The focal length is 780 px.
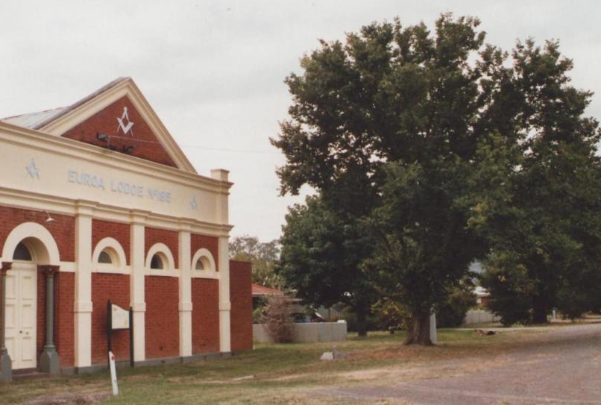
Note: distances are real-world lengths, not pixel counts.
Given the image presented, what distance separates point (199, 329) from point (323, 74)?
9.38 m

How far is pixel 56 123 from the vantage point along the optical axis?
2063 cm

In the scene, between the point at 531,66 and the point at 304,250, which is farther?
the point at 304,250

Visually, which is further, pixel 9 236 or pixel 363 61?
pixel 363 61

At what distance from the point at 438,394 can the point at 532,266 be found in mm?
24451

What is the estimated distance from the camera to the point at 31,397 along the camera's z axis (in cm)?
1504

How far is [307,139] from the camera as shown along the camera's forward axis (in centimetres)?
2732

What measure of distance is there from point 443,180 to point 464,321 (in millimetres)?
32813

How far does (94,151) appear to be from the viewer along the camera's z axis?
2159 cm

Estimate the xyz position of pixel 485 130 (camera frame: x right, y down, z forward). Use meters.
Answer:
(6.25, -2.44, 26.35)

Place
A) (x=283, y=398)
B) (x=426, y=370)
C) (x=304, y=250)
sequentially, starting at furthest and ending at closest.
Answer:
(x=304, y=250) → (x=426, y=370) → (x=283, y=398)

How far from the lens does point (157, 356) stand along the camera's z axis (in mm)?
23626

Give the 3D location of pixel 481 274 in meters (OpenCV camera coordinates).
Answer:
(11.77, 4.71, 50.89)

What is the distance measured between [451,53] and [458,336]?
16.4 meters

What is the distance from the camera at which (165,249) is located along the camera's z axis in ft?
80.4

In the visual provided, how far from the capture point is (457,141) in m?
26.5

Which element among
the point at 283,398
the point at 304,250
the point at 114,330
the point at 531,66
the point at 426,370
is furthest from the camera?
the point at 304,250

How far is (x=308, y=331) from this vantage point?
37353mm

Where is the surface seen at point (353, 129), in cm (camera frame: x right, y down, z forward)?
(182, -250, 2665)

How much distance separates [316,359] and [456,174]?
719 centimetres

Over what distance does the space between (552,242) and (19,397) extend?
626 inches

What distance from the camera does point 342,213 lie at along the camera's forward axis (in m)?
29.1
